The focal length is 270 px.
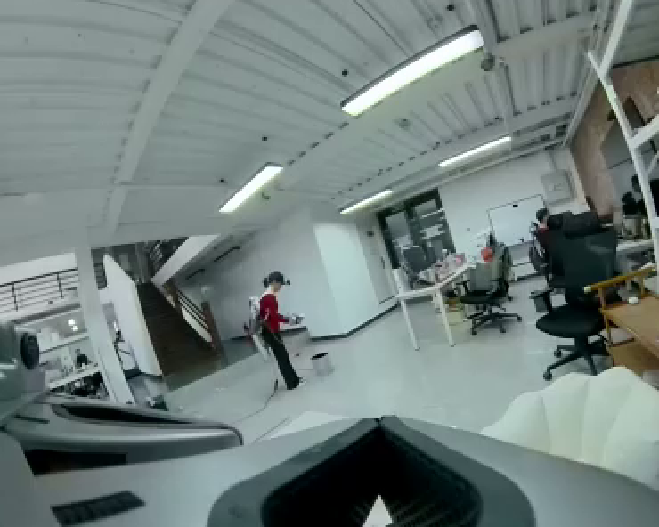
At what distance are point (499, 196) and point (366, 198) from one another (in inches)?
98.54

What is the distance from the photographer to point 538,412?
80.7 cm

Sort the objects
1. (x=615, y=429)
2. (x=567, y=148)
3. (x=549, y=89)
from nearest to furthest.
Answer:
(x=615, y=429)
(x=549, y=89)
(x=567, y=148)

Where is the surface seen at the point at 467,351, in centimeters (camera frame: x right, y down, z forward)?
(145.5, 93.6, 253.0)

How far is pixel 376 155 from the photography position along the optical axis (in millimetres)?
4121

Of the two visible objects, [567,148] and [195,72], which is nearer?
[195,72]

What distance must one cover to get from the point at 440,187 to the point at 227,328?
5.597 meters

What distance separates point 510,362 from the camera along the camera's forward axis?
1957mm

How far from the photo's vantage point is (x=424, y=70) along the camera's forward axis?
176.7 centimetres

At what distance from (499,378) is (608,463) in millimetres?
1512

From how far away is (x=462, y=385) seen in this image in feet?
6.350

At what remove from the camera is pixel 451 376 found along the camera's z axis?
7.079 ft

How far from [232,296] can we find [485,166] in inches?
231.59

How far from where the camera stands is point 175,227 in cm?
417.7

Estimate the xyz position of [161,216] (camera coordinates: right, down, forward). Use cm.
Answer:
(-249.1, -72.1, 383.4)

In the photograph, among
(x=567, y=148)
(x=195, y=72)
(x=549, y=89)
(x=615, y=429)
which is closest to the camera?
(x=615, y=429)

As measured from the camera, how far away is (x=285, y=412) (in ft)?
8.493

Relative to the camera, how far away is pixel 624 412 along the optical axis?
0.456 metres

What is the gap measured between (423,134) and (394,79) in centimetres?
213.6

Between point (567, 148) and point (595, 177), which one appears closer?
point (595, 177)

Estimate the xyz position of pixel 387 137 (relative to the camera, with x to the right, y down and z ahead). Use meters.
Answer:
(0.763, -1.789, 3.627)

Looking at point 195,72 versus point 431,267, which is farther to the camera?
point 431,267

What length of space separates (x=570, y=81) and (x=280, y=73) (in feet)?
11.847
